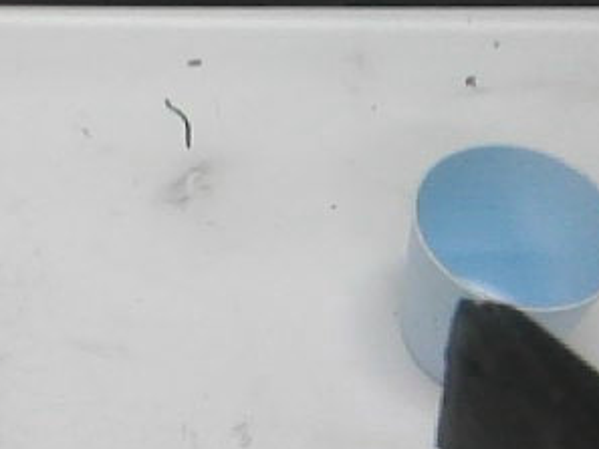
camera to the surface at x=523, y=262 distance pls
Answer:
0.420m
So which is further, the surface at x=515, y=77 or the surface at x=495, y=220?
Answer:
The surface at x=515, y=77
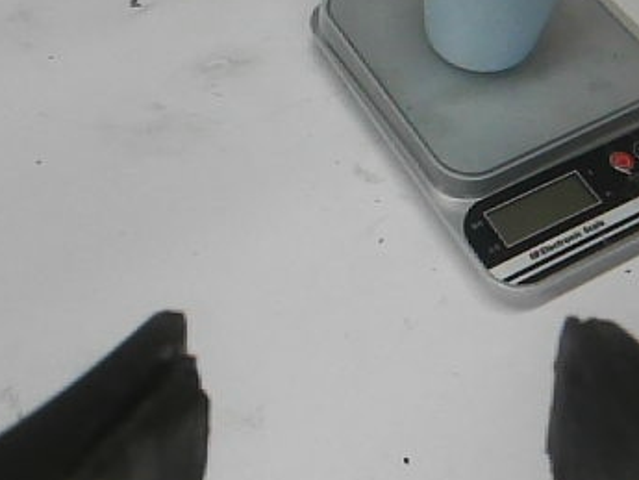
camera to the surface at x=125, y=123 distance pls
Answer:
0.473m
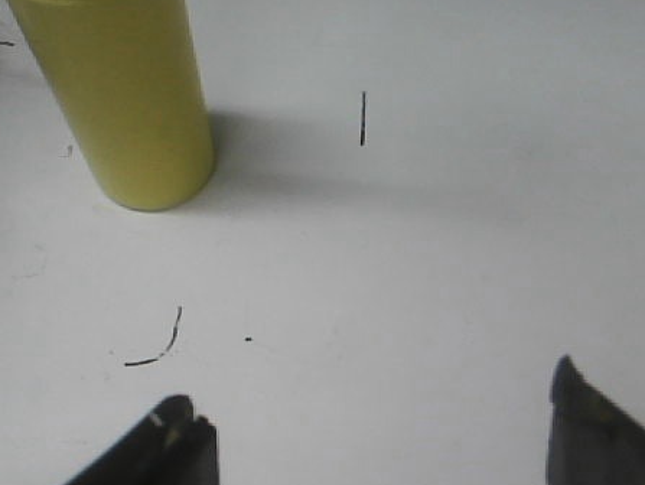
camera to the surface at x=575, y=215 distance pls
Answer:
0.376m
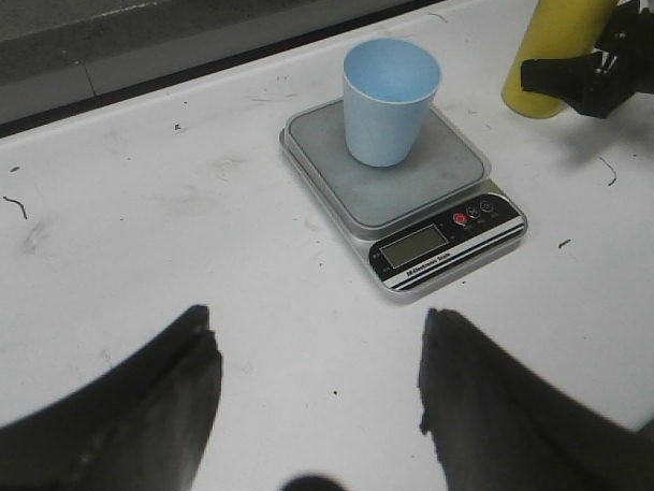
camera to the surface at x=281, y=112 distance pls
Answer:
0.533m
